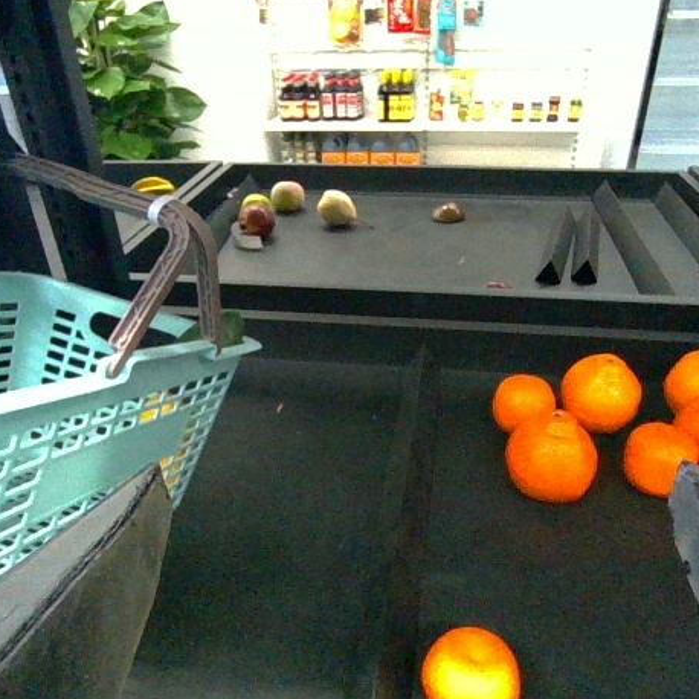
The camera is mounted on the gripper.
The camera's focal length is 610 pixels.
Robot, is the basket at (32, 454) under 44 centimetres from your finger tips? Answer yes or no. yes
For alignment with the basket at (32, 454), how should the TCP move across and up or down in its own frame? left 18.0 centimetres; down 14.0 centimetres
